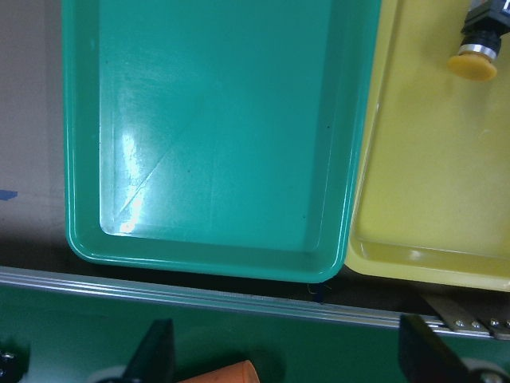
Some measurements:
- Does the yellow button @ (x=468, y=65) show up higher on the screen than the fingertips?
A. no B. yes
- B
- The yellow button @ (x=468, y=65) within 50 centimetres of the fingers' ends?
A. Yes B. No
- A
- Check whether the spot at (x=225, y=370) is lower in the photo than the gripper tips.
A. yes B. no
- A
